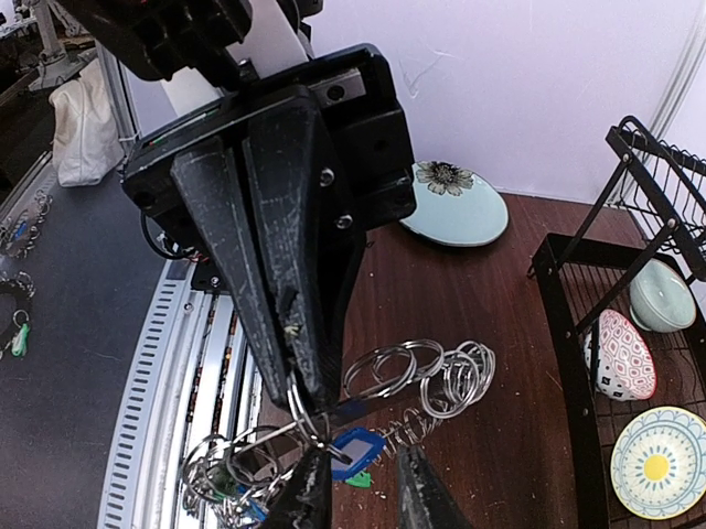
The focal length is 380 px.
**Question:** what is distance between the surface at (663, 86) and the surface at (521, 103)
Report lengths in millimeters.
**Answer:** approximately 326 mm

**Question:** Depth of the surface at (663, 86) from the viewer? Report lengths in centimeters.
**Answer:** approximately 50.2 cm

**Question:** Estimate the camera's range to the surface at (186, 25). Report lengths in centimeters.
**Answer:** approximately 7.1 cm

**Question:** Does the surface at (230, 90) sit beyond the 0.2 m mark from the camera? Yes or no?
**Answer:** no

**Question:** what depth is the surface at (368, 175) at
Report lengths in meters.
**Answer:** approximately 0.139 m

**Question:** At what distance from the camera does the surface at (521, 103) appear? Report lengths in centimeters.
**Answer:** approximately 56.3 cm

